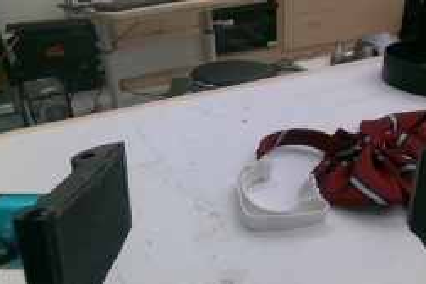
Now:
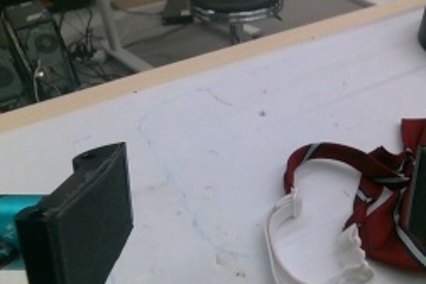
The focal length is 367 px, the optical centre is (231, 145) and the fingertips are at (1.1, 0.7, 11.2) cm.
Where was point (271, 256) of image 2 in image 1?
[241, 196]
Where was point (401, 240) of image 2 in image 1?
[352, 184]
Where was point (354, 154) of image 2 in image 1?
[318, 136]
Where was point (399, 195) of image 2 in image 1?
[354, 161]
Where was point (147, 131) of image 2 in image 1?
[144, 131]
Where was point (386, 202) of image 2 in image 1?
[344, 166]
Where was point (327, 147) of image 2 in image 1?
[295, 133]
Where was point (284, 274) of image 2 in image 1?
[251, 205]
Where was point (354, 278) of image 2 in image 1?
[310, 207]
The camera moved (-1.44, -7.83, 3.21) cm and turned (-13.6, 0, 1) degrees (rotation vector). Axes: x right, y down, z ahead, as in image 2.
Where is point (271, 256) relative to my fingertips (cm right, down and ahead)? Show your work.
Match in image 1: (241, 196)
Lens distortion: small
Without the rotation = (241, 196) rotated by (13.6, 0, -1) degrees = (241, 108)
Parallax in y = 108 - 256 = -148 px
Pixels from centre = 108 - 145 = -37 px
Depth = (focal length × move down - pixels from centre × move ahead) / parallax = (367 × (-7.83) - (-37) × 3.21) / (-148) = (-2873.61 - (-118.77)) / (-148) = -2754.84 / (-148) = 18.6 cm
Right of the camera = (x - centre x) × depth / focal length = (271 - 231) × 18.6 / 367 = 2.0 cm
Down from the camera = (y - centre y) × depth / focal length = (256 - 145) × 18.6 / 367 = 5.6 cm
Offset = (right, down, depth) - fingertips = (2.0, 5.6, 18.6) - (1.1, 0.7, 11.2) = (0.9, 4.9, 7.4) cm
Would the fingertips close on that exact spot? no
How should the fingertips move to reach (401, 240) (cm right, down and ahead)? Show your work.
Match in image 1: (352, 184)
Lens distortion: small
Without the rotation = (352, 184) rotated by (13.6, 0, -1) degrees = (352, 94)
Parallax in y = 94 - 240 = -146 px
Pixels from centre = 94 - 145 = -51 px
Depth = (focal length × move down - pixels from centre × move ahead) / parallax = (367 × (-7.83) - (-51) × 3.21) / (-146) = (-2873.61 - (-163.71)) / (-146) = -2709.9 / (-146) = 18.6 cm
Right of the camera = (x - centre x) × depth / focal length = (401 - 231) × 18.6 / 367 = 8.6 cm
Down from the camera = (y - centre y) × depth / focal length = (240 - 145) × 18.6 / 367 = 4.8 cm
Offset = (right, down, depth) - fingertips = (8.6, 4.8, 18.6) - (1.1, 0.7, 11.2) = (7.5, 4.1, 7.4) cm
Would the fingertips close on that exact spot? no
